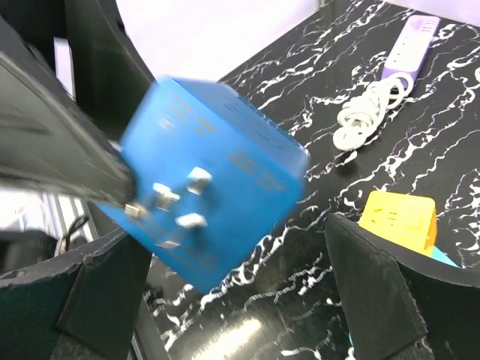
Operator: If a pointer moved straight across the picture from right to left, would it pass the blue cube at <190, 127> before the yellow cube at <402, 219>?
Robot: no
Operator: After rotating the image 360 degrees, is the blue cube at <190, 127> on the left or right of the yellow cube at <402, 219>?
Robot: left
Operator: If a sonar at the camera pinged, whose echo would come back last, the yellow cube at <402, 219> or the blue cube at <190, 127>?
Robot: the yellow cube
